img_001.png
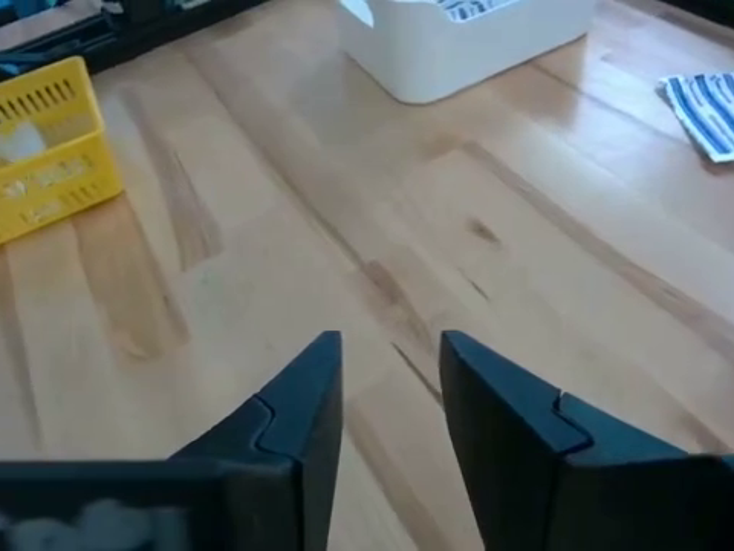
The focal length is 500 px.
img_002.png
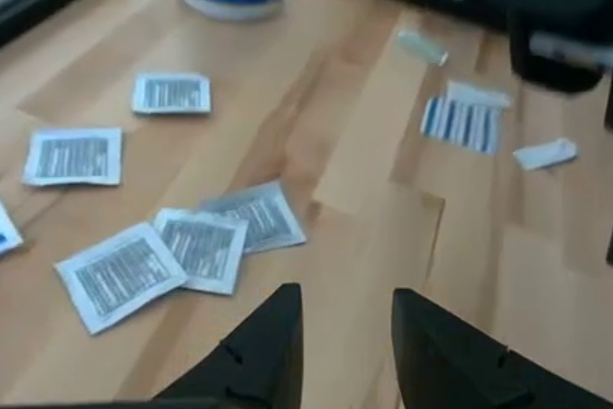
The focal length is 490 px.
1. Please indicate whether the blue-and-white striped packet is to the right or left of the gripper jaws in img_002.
Right.
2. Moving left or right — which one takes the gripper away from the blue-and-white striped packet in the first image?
Left.
